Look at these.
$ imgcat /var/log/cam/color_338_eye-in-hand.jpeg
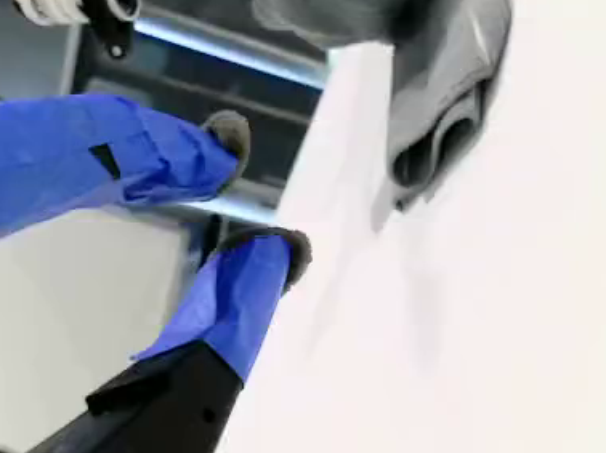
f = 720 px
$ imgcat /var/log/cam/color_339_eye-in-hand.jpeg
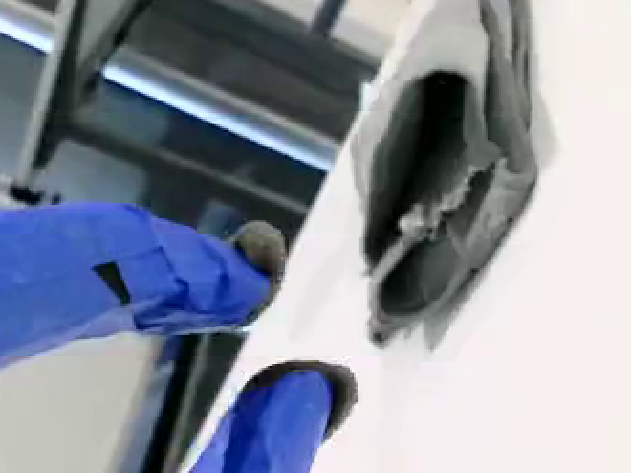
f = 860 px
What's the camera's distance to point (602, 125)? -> Approximately 26.8 cm.
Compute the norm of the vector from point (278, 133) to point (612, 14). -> I'd say 170.1 cm.
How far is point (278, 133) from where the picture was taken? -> Around 198.5 cm.
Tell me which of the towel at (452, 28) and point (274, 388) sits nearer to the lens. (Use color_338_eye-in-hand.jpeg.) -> Pretty sure it's the towel at (452, 28).
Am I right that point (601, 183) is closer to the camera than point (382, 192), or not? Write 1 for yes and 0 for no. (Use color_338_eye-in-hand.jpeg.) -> 1
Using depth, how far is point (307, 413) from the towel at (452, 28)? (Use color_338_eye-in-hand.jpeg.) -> Roughly 24.8 cm.
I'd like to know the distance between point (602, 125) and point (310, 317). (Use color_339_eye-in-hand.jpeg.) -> Best guess: 32.0 cm.
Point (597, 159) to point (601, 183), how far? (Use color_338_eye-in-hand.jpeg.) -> Estimated: 1.0 cm.
